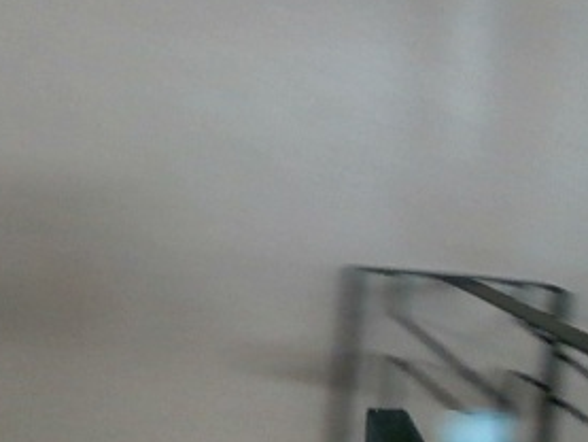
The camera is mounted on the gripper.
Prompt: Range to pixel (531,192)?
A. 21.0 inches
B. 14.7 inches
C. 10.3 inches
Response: A. 21.0 inches

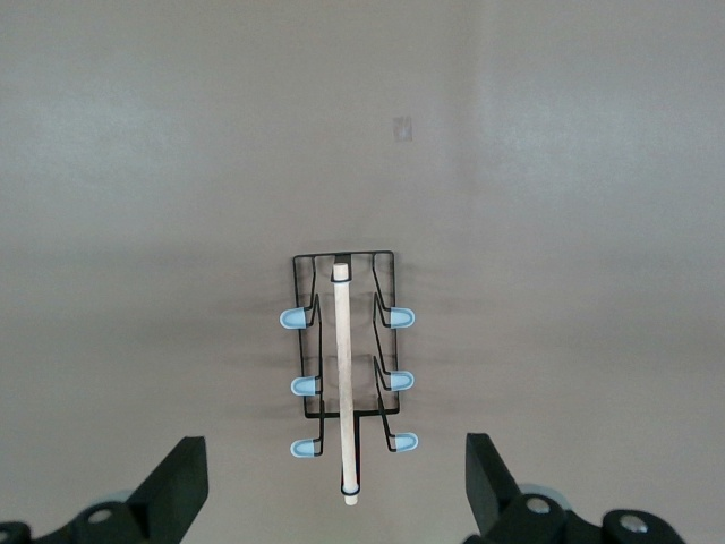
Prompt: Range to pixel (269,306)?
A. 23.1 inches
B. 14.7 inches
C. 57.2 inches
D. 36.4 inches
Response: A. 23.1 inches

